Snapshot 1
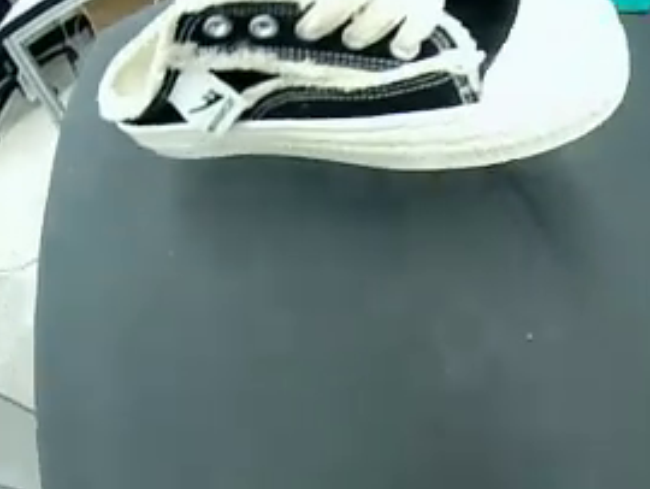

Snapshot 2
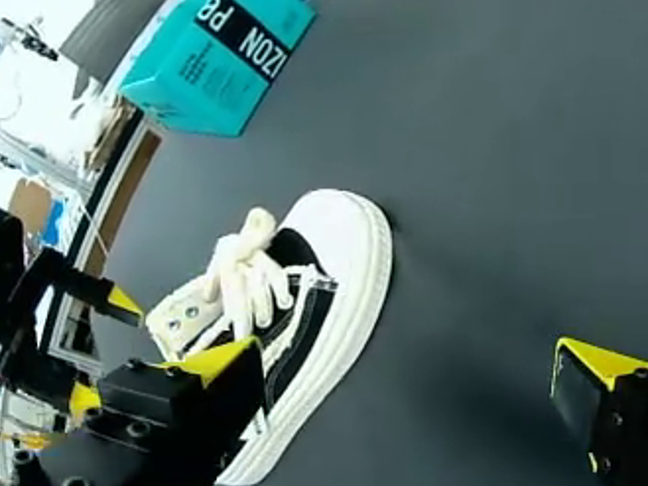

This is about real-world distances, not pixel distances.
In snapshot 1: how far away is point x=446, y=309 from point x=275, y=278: Approx. 105 millimeters.
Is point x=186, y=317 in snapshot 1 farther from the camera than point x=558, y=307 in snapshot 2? Yes.
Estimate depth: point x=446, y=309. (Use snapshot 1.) Approx. 274 millimeters.
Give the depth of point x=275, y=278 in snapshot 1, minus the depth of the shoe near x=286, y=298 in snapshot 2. 55 millimeters.
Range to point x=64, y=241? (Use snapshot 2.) Approx. 1389 millimeters.
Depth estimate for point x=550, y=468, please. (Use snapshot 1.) Approx. 210 millimeters.
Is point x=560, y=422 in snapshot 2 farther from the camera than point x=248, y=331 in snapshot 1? No.
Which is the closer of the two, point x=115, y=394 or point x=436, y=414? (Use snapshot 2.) Point x=115, y=394.
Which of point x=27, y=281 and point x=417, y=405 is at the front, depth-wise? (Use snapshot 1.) Point x=417, y=405.
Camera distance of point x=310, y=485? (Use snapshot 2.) Approx. 266 millimeters.
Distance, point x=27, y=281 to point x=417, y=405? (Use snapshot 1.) Approx. 1749 millimeters.
